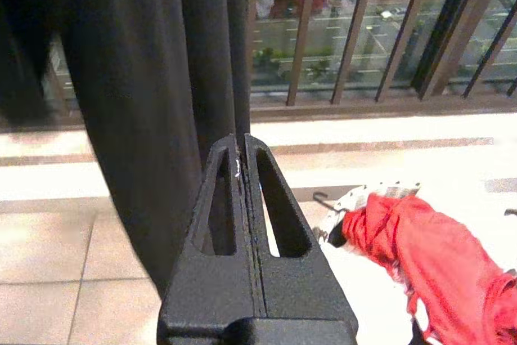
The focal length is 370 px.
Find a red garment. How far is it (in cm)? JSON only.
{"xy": [412, 240], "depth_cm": 68.0}
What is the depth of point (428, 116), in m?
1.074
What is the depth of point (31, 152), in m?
1.014
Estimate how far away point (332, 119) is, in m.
1.089
